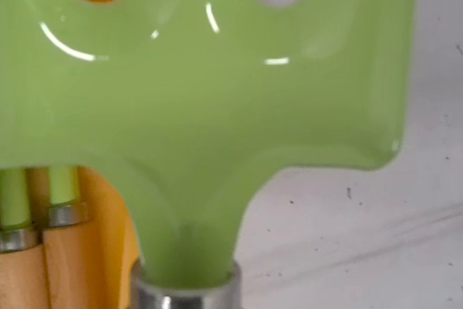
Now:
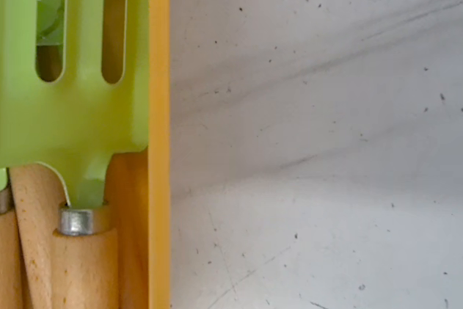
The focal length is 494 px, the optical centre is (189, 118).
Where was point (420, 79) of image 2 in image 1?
[445, 272]
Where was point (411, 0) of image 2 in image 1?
[438, 203]
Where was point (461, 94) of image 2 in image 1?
out of view
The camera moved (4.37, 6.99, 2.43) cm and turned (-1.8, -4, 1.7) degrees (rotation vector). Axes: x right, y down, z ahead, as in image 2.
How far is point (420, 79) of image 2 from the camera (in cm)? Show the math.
Match in image 1: (445, 272)
Lens distortion: small, but non-square pixels can throw off triangulation
Depth ~ 19.6 cm
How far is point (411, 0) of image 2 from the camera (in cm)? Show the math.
Match in image 1: (438, 203)
Lens distortion: small, but non-square pixels can throw off triangulation
Depth ~ 19.7 cm
